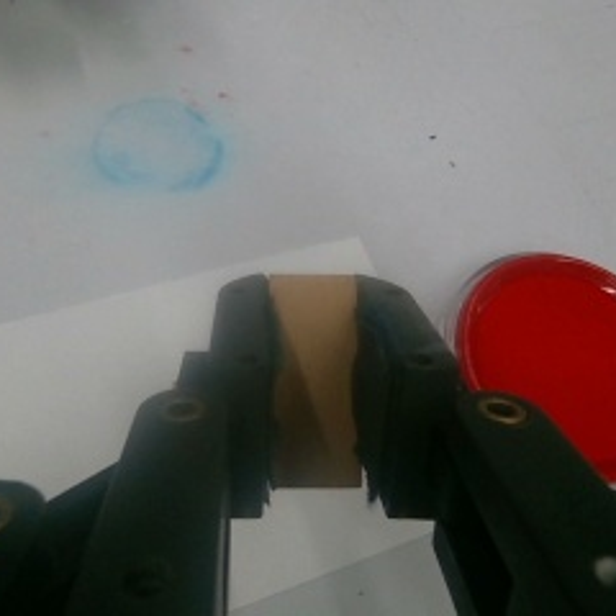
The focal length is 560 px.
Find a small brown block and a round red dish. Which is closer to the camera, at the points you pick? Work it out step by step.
Small brown block: at (314, 396), depth ≈ 9.7 cm
Round red dish: at (573, 368), depth ≈ 17.6 cm
Depths: 9.7 < 17.6
Closer to the camera: small brown block
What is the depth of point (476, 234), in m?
0.210
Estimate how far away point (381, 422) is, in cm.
8.2
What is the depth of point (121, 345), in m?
0.178
